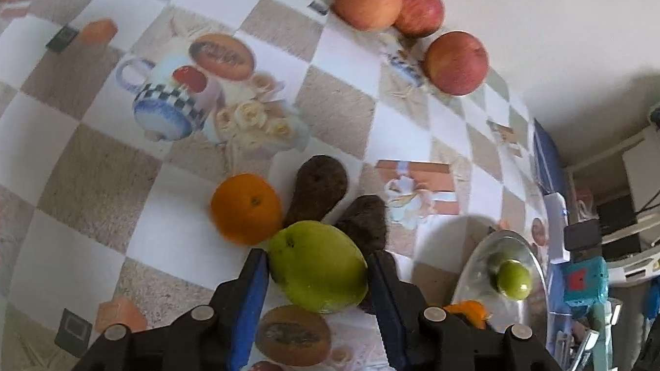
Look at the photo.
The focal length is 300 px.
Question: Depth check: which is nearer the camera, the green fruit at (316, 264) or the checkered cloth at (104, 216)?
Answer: The green fruit.

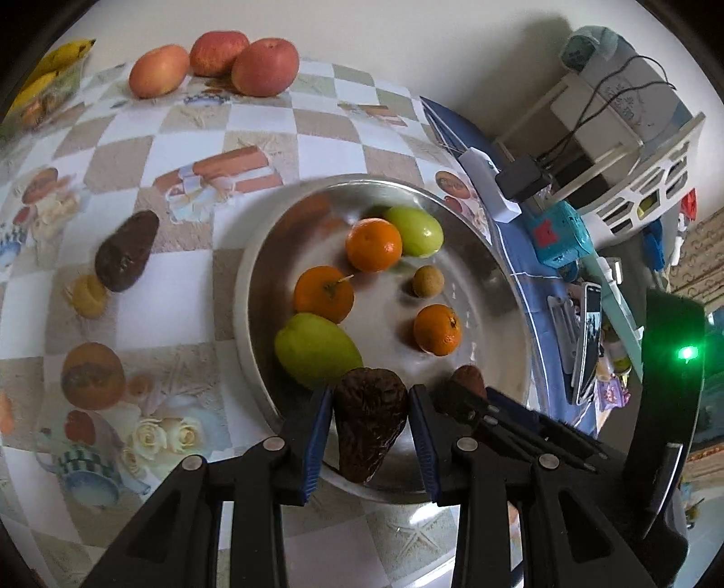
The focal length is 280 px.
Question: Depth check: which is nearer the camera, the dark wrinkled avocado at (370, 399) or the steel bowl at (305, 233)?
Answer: The dark wrinkled avocado.

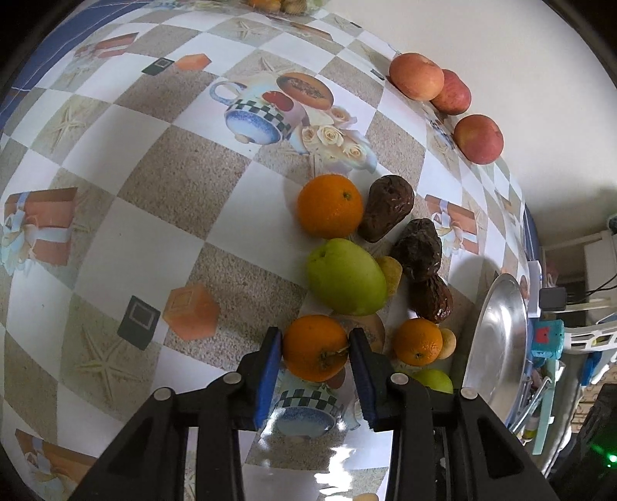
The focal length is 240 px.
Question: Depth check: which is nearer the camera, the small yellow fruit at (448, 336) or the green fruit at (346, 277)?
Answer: The green fruit.

